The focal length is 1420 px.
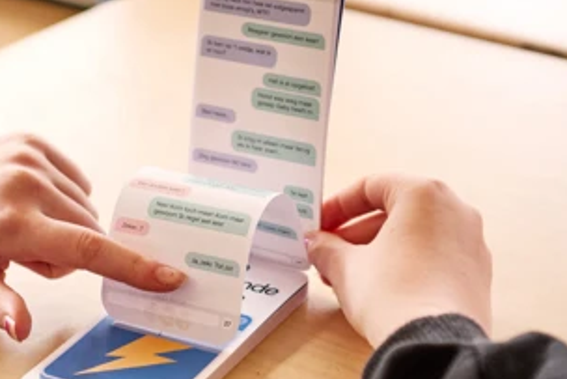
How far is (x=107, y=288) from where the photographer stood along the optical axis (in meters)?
0.90

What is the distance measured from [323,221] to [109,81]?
36cm

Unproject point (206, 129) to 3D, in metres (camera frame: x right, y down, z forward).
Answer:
(-0.05, -0.04, 0.98)

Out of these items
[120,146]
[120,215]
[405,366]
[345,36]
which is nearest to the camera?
[405,366]

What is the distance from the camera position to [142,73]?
49.9 inches

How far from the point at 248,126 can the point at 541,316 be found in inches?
9.0

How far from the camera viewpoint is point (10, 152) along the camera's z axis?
98 centimetres

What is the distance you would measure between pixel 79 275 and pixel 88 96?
0.30 meters

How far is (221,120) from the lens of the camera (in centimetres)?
97

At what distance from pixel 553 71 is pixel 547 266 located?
35 cm

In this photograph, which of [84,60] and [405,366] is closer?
[405,366]

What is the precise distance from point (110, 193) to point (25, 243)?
6.1 inches

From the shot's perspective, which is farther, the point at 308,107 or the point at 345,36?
the point at 345,36

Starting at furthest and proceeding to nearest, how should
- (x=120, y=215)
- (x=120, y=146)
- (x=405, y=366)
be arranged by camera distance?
(x=120, y=146)
(x=120, y=215)
(x=405, y=366)

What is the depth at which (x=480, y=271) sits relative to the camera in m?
0.87

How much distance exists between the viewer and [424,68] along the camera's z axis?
1.28m

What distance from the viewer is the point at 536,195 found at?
1068 mm

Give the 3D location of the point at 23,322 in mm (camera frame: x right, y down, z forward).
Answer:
(-163, 83, 883)

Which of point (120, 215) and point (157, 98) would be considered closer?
point (120, 215)

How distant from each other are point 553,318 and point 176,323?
24 centimetres

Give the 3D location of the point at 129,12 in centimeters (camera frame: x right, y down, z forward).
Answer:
(-15, -18, 140)

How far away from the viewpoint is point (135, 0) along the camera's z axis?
1429 millimetres

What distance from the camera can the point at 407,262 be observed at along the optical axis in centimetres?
86
